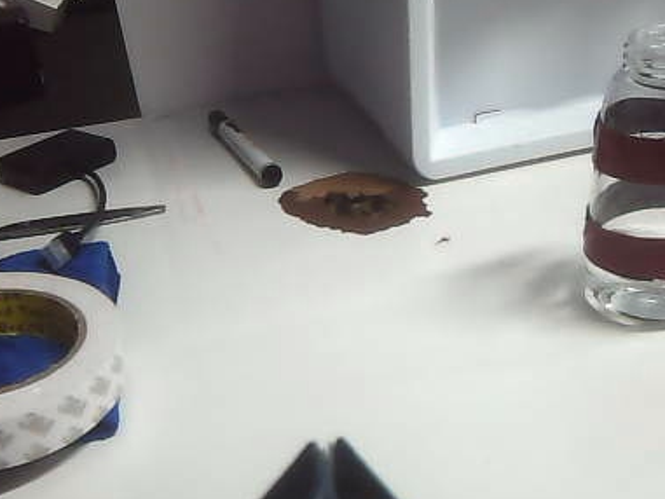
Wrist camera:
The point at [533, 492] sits 0.305 metres from the camera.
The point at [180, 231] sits 0.518 metres from the camera.
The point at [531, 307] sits 0.407 metres from the camera.
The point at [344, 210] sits 0.519 metres from the camera.
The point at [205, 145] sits 0.639 metres from the camera.
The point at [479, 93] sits 0.561 metres from the camera.
